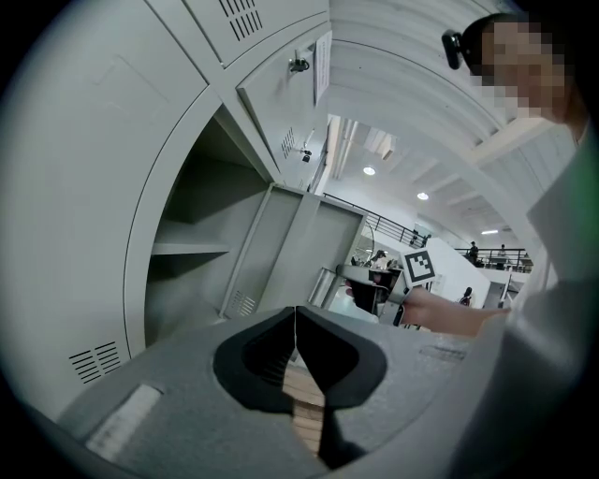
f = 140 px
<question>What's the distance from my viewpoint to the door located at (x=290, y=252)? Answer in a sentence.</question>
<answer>The camera is 34.2 cm from the door located at (x=290, y=252).</answer>
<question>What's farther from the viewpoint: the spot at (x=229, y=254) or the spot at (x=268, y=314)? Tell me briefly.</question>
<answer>Farther: the spot at (x=229, y=254)</answer>
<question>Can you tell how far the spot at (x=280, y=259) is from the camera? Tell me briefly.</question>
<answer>About 34.8 cm.</answer>
